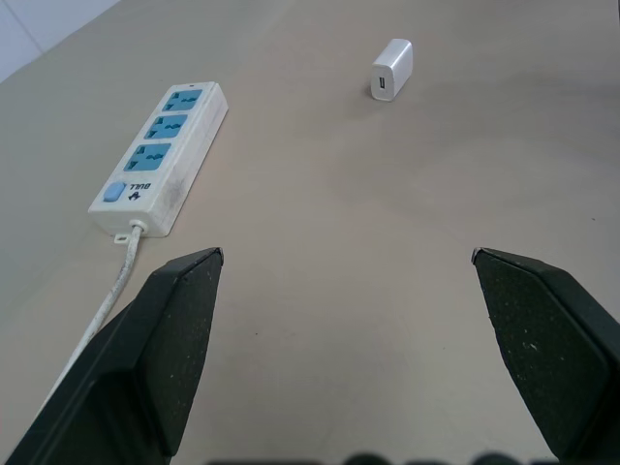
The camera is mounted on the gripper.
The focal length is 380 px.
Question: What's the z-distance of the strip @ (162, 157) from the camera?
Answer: Approx. 11.9 inches.

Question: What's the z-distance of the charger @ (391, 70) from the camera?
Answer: Approx. 12.8 inches.

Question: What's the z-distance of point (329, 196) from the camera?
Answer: Approx. 11.3 inches.

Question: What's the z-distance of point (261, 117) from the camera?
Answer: Approx. 14.5 inches.

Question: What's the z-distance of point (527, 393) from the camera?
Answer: Approx. 3.1 inches.

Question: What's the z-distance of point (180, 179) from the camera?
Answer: Approx. 12.2 inches.

